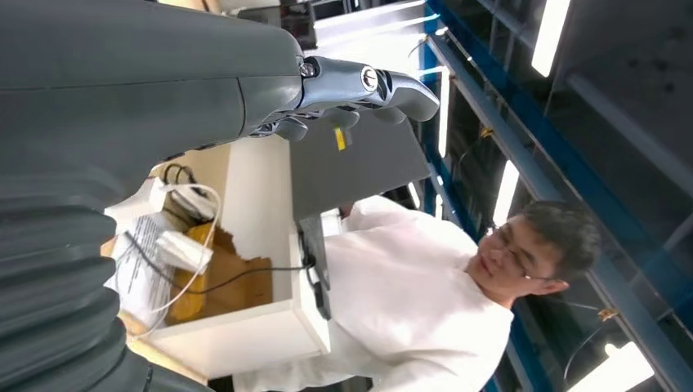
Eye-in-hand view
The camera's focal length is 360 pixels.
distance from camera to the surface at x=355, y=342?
680 millimeters
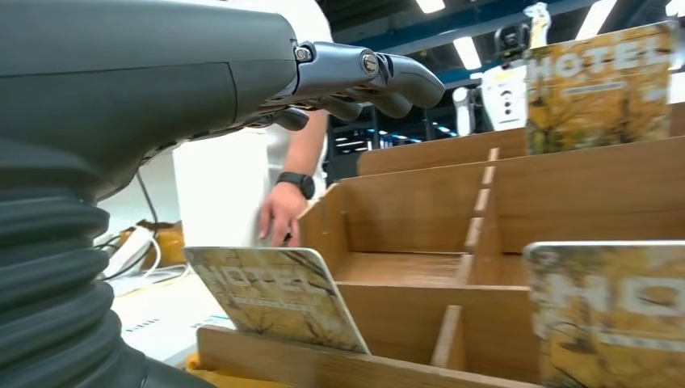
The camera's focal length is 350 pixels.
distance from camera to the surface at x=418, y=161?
233 millimeters
